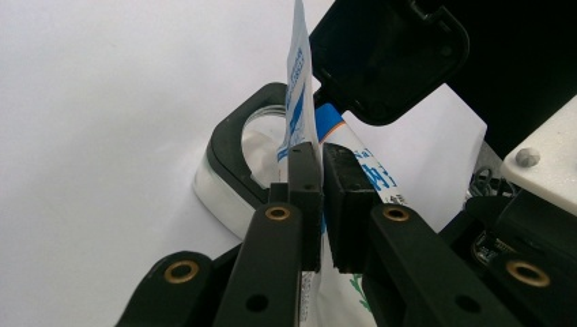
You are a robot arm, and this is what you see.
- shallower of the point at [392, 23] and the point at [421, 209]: the point at [392, 23]
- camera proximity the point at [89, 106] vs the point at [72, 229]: the point at [72, 229]
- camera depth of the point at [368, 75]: 0.175 meters
